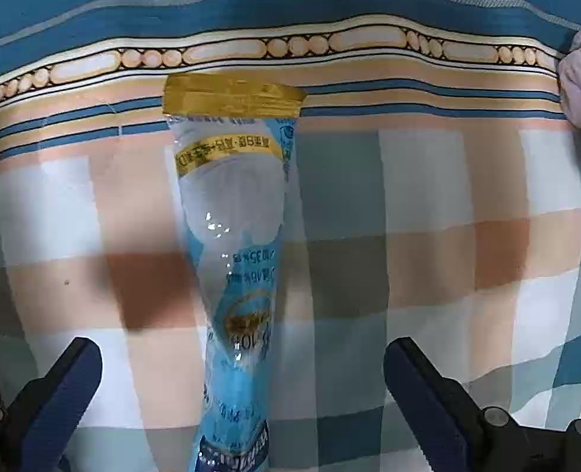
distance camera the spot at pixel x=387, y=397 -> around 13.2 centimeters
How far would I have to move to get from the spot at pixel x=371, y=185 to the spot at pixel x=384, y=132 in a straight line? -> around 1.9 centimeters
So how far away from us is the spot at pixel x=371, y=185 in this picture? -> around 11.9 centimeters
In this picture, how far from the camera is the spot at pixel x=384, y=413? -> around 13.3 centimeters
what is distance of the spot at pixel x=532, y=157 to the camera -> around 12.7 centimeters
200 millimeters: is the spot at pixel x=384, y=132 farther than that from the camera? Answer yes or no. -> no
